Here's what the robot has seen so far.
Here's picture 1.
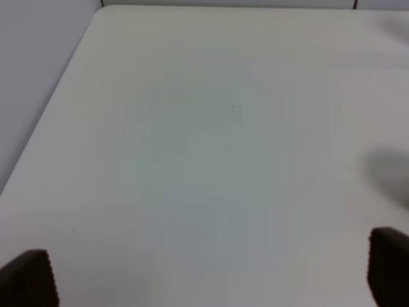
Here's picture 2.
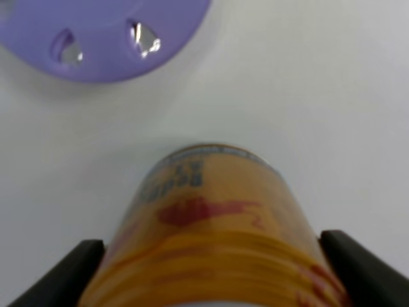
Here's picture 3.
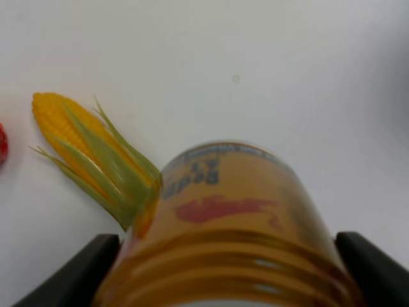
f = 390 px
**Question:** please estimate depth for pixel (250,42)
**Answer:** roughly 29.0 centimeters

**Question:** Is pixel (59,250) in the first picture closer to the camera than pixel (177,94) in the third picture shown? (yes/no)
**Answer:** no

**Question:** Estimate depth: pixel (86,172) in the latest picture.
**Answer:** roughly 27.4 centimeters

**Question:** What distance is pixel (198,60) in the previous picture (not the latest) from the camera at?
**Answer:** roughly 16.6 centimeters

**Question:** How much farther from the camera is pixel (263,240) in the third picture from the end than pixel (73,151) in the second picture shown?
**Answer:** 20.2 centimeters

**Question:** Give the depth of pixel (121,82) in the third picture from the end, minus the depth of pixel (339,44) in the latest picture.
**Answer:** 24.8 centimeters

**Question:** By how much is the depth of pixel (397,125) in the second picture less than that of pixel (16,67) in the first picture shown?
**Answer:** 30.0 centimeters

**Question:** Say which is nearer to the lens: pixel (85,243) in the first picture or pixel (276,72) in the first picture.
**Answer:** pixel (85,243) in the first picture

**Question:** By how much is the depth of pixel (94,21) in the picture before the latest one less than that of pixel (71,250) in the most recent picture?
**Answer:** 19.3 centimeters

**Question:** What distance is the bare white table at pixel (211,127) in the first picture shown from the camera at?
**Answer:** roughly 47.7 centimeters

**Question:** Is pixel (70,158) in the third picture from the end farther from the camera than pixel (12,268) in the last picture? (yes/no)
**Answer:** yes

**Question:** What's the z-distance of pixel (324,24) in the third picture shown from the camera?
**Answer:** roughly 28.6 centimeters

